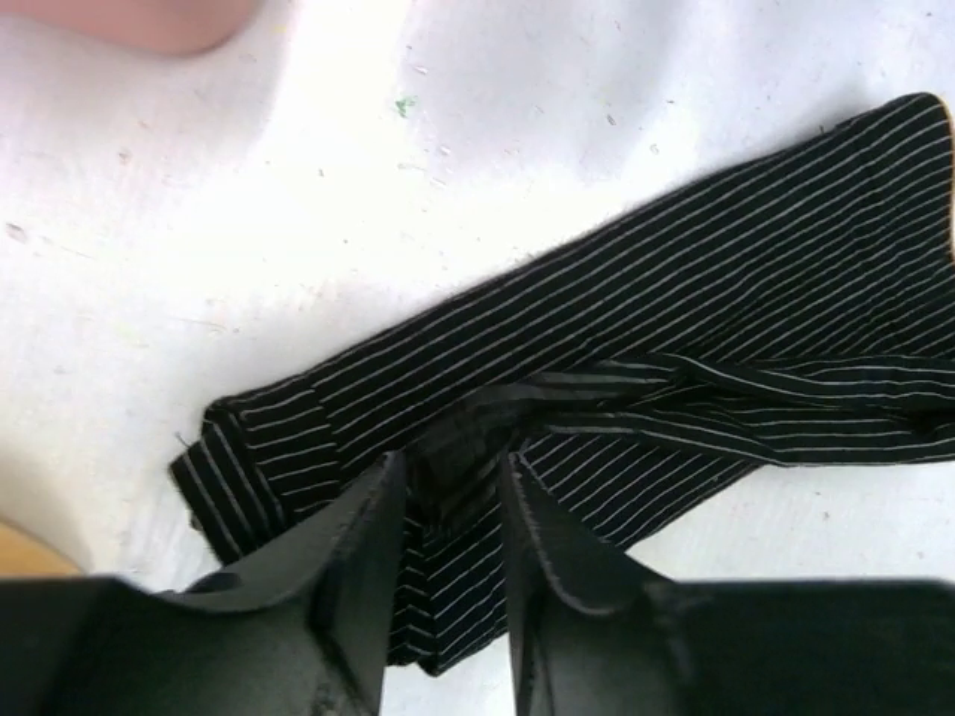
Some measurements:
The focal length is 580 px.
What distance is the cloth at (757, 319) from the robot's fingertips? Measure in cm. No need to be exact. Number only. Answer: 13
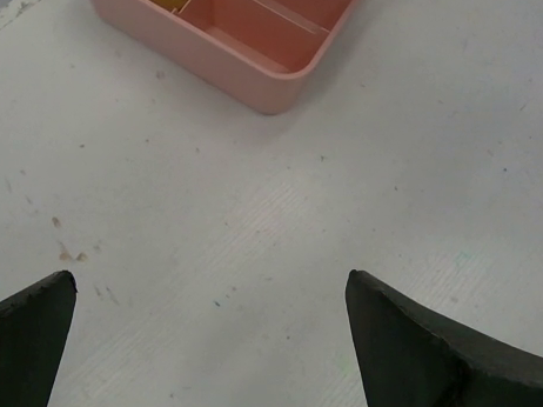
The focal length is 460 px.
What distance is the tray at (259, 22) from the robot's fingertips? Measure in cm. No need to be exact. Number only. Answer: 31
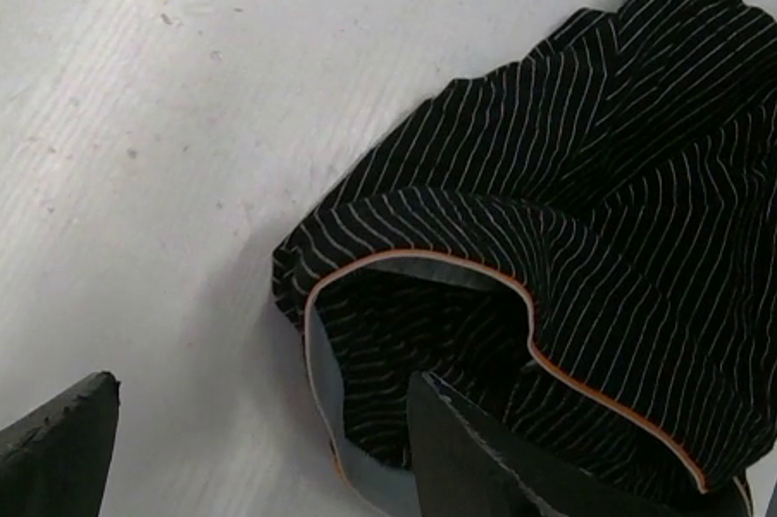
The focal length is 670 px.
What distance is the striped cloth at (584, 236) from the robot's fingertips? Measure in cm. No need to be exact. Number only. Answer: 13
